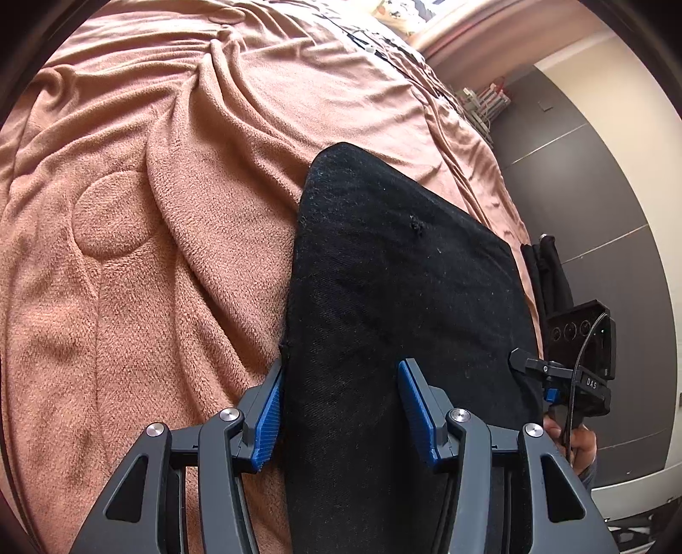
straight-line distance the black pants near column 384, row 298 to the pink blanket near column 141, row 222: 4.9 inches.
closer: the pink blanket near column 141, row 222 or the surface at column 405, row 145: The pink blanket near column 141, row 222.
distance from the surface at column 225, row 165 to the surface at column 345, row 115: 6.6 inches.
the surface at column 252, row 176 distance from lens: 5.3 inches.
